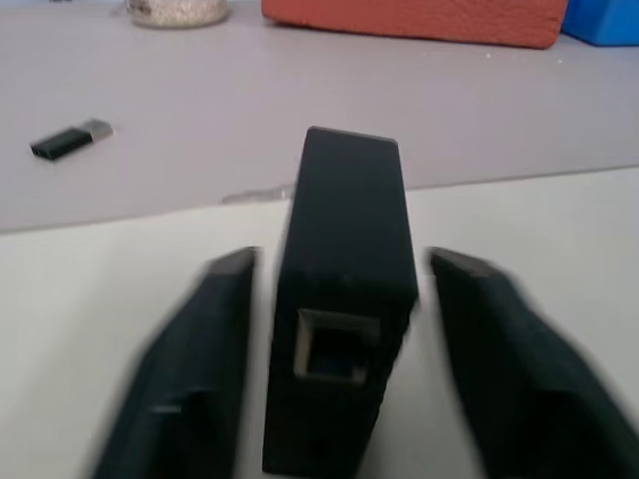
what is distance of the small black box located at (339, 294) to the camera
(Unit: inches) Just the number.

2.6

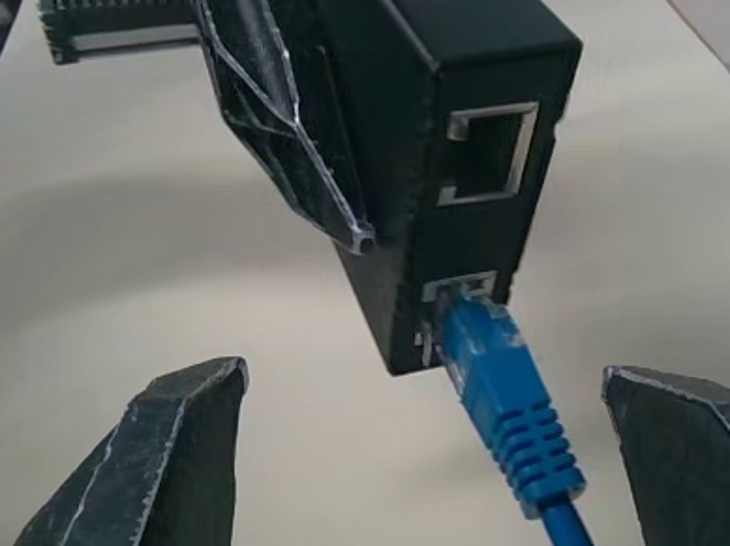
what is distance of the small matte black box located at (436, 136) to the camera
(Unit: inches) Just the number.

3.7

